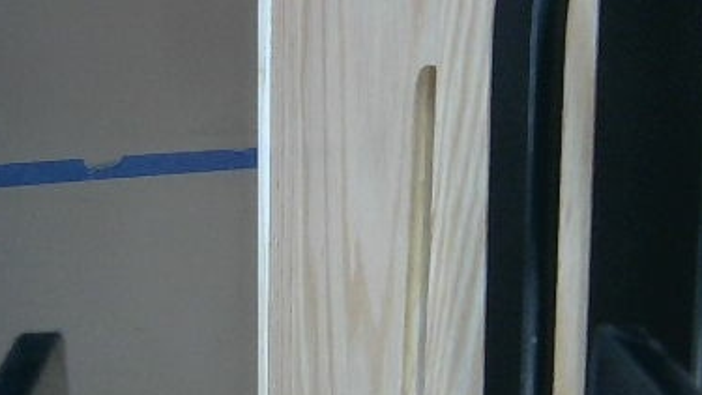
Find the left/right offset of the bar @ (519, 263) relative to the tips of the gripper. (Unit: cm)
Right by 3.2 centimetres.

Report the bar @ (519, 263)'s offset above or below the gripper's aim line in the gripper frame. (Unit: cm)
Up by 2.0 centimetres.

